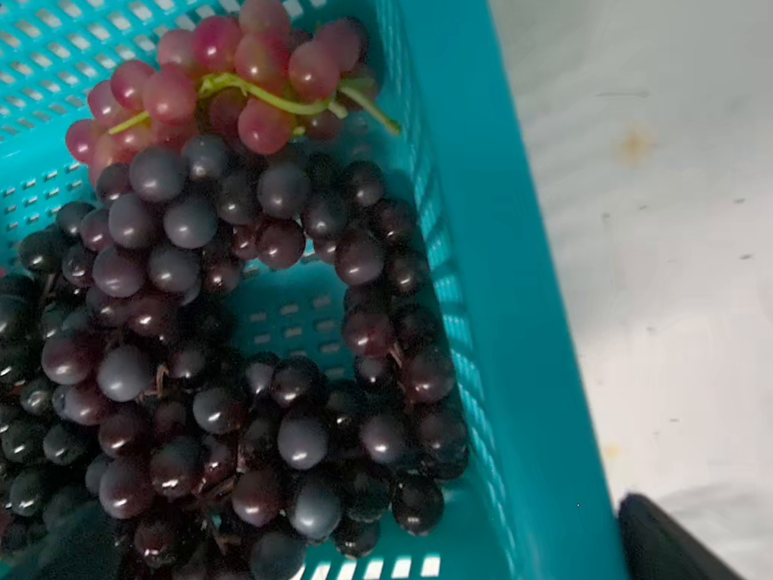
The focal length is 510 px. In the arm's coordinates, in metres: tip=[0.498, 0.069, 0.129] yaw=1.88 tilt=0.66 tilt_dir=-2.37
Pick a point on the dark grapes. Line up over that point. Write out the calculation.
Dark grapes: pixel (213, 355)
Spot straight below the gripper: (425, 416)
Gap right in the image ~ -0.083 m
Gap up in the image ~ 0.014 m
Image right, in the arm's axes = (cos(yaw), sin(yaw)) = (cos(1.88), sin(1.88)) = (-0.304, 0.953)
Image up, in the arm's axes = (-sin(yaw), cos(yaw)) = (-0.953, -0.304)
Move = gap right * image right + gap up * image up = -0.083 * (-0.304, 0.953) + 0.014 * (-0.953, -0.304) = (0.012, -0.083) m
New position = tip + move = (0.498, 0.069) + (0.012, -0.083) = (0.510, -0.014) m
Distance to move = sqrt(0.012**2 + (-0.083)**2) = 0.084 m
Lined up before moving (within 0.02 m)? 0.084 >= 0.02, so no
